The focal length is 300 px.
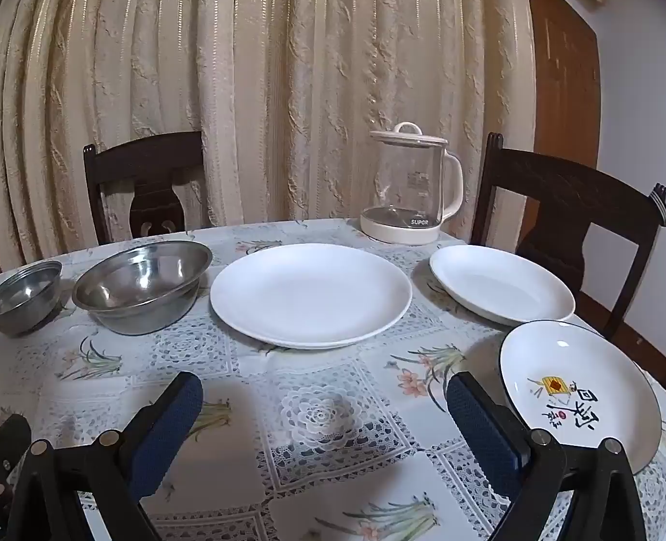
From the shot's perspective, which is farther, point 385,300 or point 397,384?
point 385,300

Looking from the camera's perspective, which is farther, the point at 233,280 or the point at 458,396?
the point at 233,280

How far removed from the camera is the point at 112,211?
66.1 cm

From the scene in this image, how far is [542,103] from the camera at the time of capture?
87.4 cm

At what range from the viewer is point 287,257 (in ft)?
1.24

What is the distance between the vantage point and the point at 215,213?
648 mm

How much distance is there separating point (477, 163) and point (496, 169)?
0.41 metres

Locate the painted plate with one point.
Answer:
(581,389)

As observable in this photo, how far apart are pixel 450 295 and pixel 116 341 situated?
0.37 meters

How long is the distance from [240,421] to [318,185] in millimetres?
751

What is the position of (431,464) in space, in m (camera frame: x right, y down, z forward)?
(0.062, 0.119, 0.149)

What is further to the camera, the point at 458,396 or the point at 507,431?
the point at 458,396

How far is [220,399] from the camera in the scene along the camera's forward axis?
7.56 inches

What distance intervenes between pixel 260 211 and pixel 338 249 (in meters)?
0.36

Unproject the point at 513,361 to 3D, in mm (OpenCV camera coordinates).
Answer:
(148, 72, 202)

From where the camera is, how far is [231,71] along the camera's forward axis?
0.52 meters

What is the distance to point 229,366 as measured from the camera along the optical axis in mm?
222

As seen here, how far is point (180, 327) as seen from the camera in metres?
0.26
